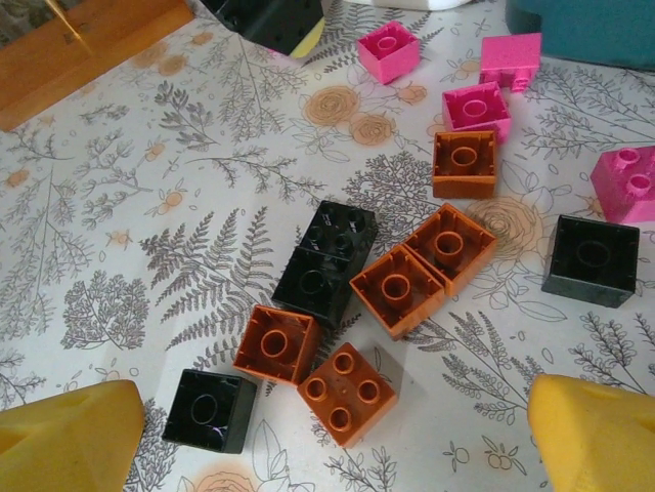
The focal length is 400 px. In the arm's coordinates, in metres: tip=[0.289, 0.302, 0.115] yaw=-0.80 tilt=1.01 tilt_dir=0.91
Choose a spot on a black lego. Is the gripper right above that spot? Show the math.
Black lego: pixel (210, 411)
Going straight down, the gripper lands at: (385, 441)
Gap right in the image ≈ -0.077 m
Gap up in the image ≈ 0.014 m
Image right, in the arm's axes = (cos(yaw), sin(yaw)) = (cos(-0.80), sin(-0.80)) = (0.697, -0.717)
Image up, in the arm's axes = (-sin(yaw), cos(yaw)) = (0.717, 0.697)
Move = gap right × image right + gap up × image up = -0.077 × (0.697, -0.717) + 0.014 × (0.717, 0.697) = (-0.044, 0.065) m
Goal = tip + move = (0.289, 0.302) + (-0.044, 0.065) = (0.245, 0.367) m
Length of the move = √((-0.044)² + 0.065²) = 0.078 m
Lined up (within 0.02 m)? 0.078 ≥ 0.02, so no
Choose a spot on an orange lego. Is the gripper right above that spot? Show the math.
Orange lego: pixel (348, 392)
Going straight down, the gripper lands at: (385, 441)
Gap right in the image ≈ -0.012 m
Gap up in the image ≈ 0.018 m
Image right, in the arm's axes = (cos(yaw), sin(yaw)) = (cos(-0.80), sin(-0.80)) = (0.697, -0.717)
Image up, in the arm's axes = (-sin(yaw), cos(yaw)) = (0.717, 0.697)
Move = gap right × image right + gap up × image up = -0.012 × (0.697, -0.717) + 0.018 × (0.717, 0.697) = (0.005, 0.021) m
Goal = tip + move = (0.289, 0.302) + (0.005, 0.021) = (0.294, 0.323) m
Length of the move = √(0.005² + 0.021²) = 0.022 m
Lined up (within 0.02 m)? 0.022 ≥ 0.02, so no
